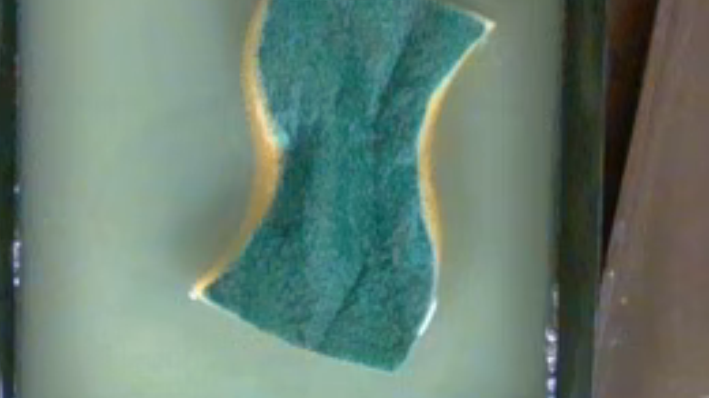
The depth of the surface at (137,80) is 11.3 inches.
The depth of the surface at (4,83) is 10.7 inches.
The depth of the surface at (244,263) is 10.8 inches.
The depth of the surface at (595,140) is 10.8 inches.
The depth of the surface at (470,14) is 11.0 inches.
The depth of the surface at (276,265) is 10.8 inches.
